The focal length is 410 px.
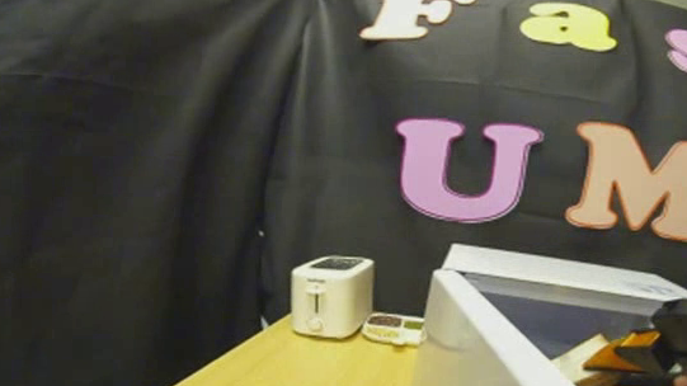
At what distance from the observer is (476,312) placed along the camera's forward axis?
12.47 inches

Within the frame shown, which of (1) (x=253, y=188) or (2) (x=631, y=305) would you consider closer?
(2) (x=631, y=305)

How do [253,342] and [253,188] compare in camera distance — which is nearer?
[253,342]

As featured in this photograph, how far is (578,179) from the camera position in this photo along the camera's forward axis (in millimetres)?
760

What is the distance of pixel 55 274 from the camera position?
525mm

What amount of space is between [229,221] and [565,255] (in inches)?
29.19

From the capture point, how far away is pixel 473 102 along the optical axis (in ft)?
2.782

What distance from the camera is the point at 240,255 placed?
92.5cm

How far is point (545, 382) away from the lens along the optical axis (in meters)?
0.184

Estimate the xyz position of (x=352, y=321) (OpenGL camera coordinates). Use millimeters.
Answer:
(14, -272, -724)

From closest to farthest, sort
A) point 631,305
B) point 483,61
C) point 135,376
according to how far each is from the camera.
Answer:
1. point 631,305
2. point 135,376
3. point 483,61

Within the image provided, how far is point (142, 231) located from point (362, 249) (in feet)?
1.580

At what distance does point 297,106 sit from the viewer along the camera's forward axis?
3.229 feet

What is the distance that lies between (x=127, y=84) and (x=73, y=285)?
39.9 cm

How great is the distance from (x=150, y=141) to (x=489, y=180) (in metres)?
0.685

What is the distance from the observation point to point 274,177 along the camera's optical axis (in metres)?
0.979

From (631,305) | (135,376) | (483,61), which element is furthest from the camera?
(483,61)

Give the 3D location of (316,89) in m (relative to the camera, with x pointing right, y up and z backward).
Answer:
(-0.070, 0.292, -0.973)

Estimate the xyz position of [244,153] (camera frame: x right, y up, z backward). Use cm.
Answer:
(-22.6, 11.2, -91.8)

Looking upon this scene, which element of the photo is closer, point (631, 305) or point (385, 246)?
point (631, 305)

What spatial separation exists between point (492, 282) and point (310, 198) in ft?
1.786

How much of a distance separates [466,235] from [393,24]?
0.595 m

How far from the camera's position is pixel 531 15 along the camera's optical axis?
0.806 m
